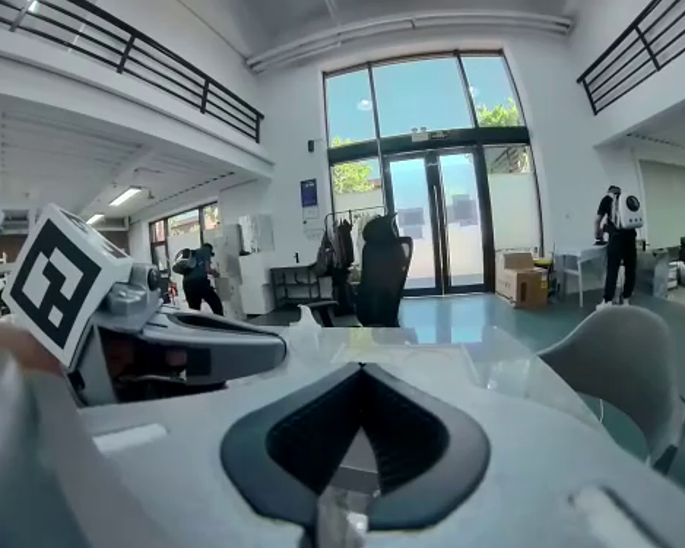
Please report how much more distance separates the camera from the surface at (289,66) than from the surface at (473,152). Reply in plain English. How much farther the surface at (289,66) is than the surface at (473,152) from the camera: 0.48m.
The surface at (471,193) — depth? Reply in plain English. The range from the camera to the surface at (471,193) is 2.93m.
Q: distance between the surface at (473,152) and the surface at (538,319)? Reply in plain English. The vector from the surface at (473,152) to the surface at (538,319) has a length of 2.63m.
